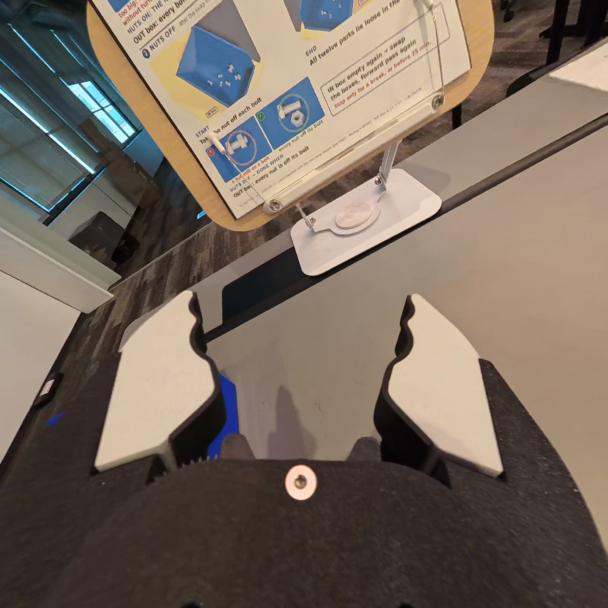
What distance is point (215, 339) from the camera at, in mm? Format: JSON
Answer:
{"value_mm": 420}
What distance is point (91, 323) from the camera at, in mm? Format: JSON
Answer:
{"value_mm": 2677}
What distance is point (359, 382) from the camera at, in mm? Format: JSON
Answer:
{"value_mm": 274}
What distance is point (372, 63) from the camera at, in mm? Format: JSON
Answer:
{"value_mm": 247}
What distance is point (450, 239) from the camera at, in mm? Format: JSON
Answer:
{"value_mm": 325}
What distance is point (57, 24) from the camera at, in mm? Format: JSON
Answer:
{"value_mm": 4188}
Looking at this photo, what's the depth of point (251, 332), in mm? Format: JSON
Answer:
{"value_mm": 391}
